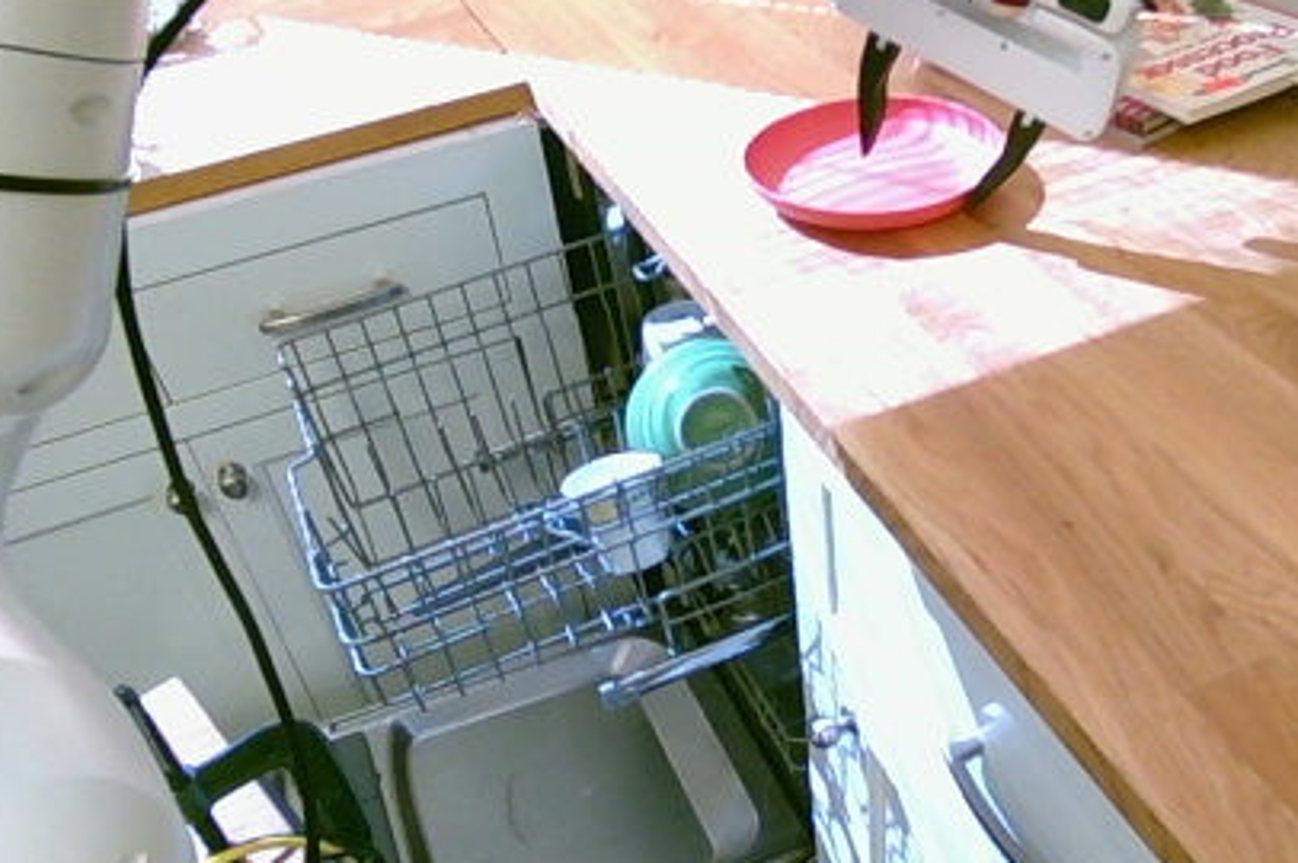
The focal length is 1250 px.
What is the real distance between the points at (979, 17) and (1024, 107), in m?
0.065
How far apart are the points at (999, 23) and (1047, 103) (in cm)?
5.7
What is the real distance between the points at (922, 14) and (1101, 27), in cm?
11.8
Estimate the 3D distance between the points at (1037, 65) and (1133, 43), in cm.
5.9
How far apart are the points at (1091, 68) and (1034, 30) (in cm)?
4.2
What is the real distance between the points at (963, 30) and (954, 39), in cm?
0.9
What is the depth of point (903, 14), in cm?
79.4
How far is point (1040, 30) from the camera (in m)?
0.755
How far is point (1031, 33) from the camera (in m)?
0.759
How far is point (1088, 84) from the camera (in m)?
0.757
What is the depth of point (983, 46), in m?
0.779
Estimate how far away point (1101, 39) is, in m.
0.727
